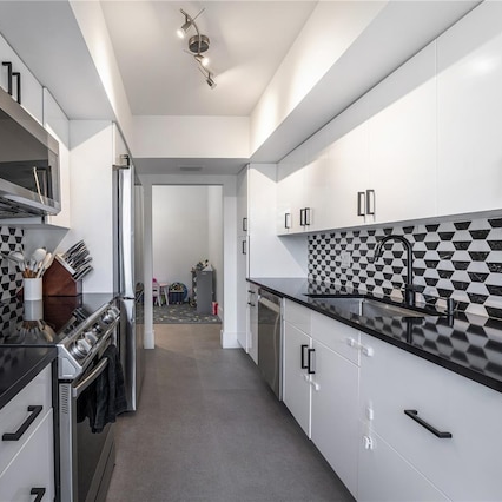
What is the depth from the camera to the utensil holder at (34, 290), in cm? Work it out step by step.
Opposite edges: (32, 277), (32, 301)
Real span parallel to the image plane ≈ 13.3 cm
Span in pixels = 301 − 277 = 24 px
Focal length ≈ 350 px
Distance from the camera = focal length × real span ÷ span in pixels = 350 × 13.3 ÷ 24 = 194.0 cm
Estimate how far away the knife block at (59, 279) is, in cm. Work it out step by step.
Opposite edges: (54, 257), (54, 297)
Real span parallel to the image plane ≈ 25.6 cm
Span in pixels = 297 − 257 = 40 px
Distance from the camera = focal length × real span ÷ span in pixels = 350 × 25.6 ÷ 40 = 224.0 cm
